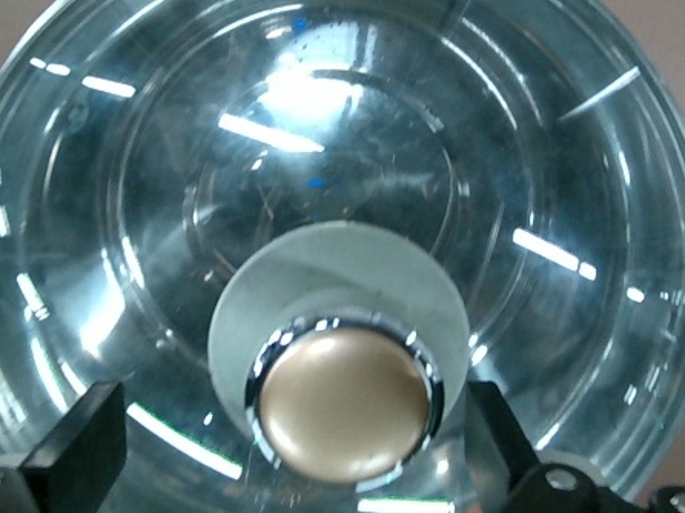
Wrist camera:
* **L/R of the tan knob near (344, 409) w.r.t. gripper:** right
